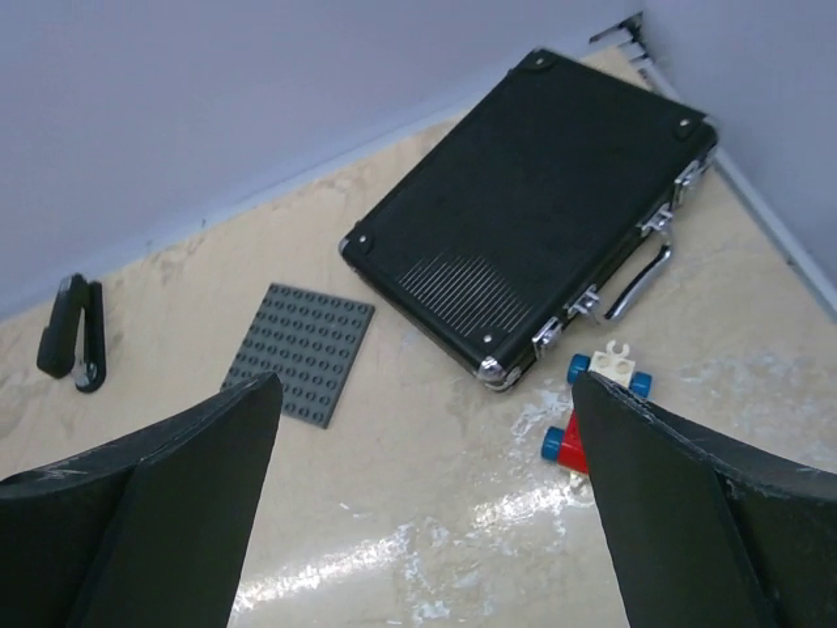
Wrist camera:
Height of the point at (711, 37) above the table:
2 inches
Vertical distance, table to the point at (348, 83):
3 inches
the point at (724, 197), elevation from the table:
0 inches
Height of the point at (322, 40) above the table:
5 inches
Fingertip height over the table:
12 inches
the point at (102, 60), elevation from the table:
8 inches
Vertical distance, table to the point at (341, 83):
3 inches
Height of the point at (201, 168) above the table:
2 inches
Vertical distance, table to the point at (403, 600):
0 inches
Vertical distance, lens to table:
17 inches
